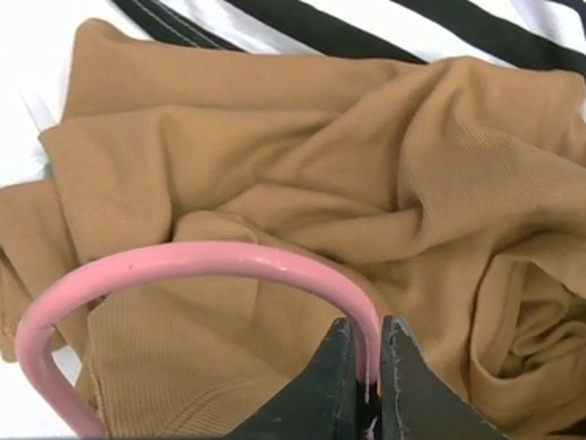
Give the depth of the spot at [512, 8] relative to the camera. ~31.3 centimetres
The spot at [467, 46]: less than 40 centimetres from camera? yes
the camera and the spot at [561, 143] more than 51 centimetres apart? no
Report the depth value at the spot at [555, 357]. ~29.1 centimetres
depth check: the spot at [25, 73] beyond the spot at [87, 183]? yes
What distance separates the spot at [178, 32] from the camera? ~32.1 centimetres
